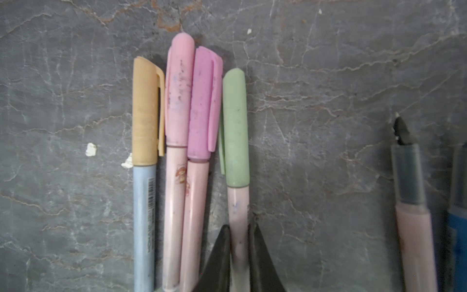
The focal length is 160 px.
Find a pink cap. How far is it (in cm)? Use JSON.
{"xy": [206, 96], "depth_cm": 8.7}
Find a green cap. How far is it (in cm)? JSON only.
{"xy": [234, 125], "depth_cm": 8.4}
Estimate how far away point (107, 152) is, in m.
0.108
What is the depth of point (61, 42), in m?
0.111
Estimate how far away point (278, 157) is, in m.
0.093
